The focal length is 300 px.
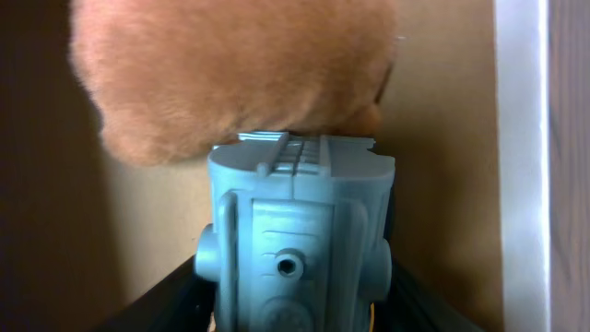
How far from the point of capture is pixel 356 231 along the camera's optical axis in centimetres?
6.8

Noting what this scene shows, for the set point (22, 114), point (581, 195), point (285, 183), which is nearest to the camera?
point (285, 183)

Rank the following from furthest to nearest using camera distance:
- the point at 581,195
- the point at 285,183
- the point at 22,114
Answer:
the point at 581,195, the point at 22,114, the point at 285,183

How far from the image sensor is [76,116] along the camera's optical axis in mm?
128

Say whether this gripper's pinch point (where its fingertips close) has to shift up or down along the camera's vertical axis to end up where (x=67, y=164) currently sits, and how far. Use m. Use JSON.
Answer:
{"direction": "up", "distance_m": 0.035}

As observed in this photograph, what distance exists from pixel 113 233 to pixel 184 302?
0.277 feet

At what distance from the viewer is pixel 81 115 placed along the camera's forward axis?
12.9 cm

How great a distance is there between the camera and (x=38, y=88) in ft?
0.405

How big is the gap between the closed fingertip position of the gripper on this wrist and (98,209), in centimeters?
9.7

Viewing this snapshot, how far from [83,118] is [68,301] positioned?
0.081 meters

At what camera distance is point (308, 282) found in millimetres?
70

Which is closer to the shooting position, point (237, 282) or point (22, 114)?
point (237, 282)

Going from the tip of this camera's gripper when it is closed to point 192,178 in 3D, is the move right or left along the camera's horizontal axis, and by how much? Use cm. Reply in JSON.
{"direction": "left", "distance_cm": 4.8}

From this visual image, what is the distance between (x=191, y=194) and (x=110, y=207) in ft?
0.117

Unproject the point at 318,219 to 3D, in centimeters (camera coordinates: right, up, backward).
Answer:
(0.6, -1.2, -6.8)

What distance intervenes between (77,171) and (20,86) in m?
0.040

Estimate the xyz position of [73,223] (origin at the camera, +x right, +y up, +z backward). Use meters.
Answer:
(-0.097, -0.026, -0.131)

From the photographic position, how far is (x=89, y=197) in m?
0.132

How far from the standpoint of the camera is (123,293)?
139 mm

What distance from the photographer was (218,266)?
2.91 inches

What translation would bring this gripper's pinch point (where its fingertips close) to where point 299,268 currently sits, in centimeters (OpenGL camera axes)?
(0.2, 1.1, 2.6)

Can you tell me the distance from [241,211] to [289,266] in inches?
0.68

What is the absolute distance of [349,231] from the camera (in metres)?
0.068

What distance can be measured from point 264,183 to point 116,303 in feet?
0.392

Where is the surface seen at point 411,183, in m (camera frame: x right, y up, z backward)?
(0.077, -0.012, -0.193)

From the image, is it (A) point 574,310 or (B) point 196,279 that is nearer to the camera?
(B) point 196,279

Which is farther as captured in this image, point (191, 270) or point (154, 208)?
point (154, 208)
